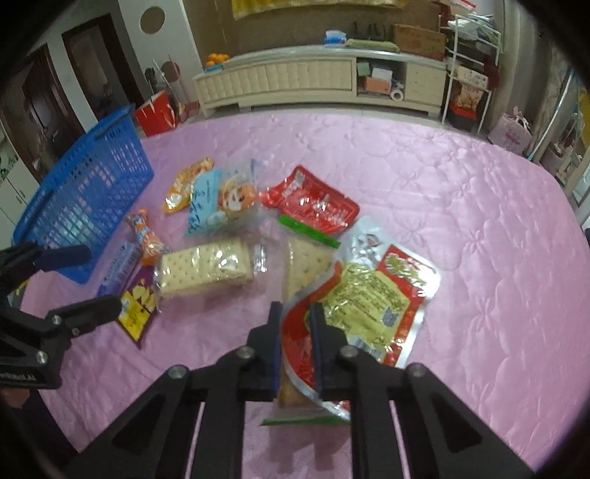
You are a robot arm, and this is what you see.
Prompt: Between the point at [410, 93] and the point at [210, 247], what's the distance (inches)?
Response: 61 inches

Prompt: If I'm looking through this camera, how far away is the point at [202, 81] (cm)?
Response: 120 centimetres

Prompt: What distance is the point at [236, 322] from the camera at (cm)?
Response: 17 centimetres

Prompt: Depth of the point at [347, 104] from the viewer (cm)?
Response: 126 centimetres

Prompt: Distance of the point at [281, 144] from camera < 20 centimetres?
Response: no

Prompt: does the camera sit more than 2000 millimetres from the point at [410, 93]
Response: no

